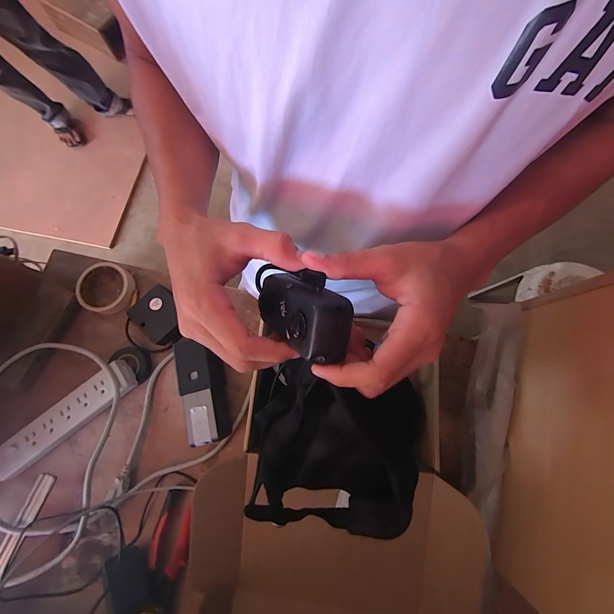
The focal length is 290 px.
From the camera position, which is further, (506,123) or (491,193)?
(491,193)

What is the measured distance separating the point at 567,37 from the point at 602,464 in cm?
38.9

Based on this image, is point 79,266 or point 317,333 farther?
point 79,266

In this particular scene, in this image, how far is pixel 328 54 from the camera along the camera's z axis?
155 millimetres

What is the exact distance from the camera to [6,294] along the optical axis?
1.919 ft

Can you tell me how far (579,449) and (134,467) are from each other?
611mm

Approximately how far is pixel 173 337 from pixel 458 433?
1.598 ft

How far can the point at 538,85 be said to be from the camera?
0.146 meters

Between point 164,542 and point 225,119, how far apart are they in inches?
22.28

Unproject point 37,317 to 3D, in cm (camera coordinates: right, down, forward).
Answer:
(-46.9, 1.9, 50.2)

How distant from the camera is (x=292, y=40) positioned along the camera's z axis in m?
0.154

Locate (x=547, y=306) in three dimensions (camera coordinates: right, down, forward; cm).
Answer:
(37.0, 0.0, 44.5)

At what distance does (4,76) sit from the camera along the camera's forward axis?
129.8 cm

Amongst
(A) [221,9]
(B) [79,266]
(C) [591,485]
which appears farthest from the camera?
(B) [79,266]

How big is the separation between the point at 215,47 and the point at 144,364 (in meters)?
0.458

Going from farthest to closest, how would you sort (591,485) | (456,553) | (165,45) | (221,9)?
(456,553)
(591,485)
(165,45)
(221,9)

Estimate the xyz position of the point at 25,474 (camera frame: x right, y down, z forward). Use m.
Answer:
(-0.453, 0.269, 0.465)

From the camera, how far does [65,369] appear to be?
50.8 cm

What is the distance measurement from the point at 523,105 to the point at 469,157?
3.4cm

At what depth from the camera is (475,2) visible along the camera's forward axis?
0.123 metres

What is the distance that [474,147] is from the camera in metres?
0.176

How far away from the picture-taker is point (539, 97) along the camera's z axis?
0.152 metres

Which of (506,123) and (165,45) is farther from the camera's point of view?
(165,45)
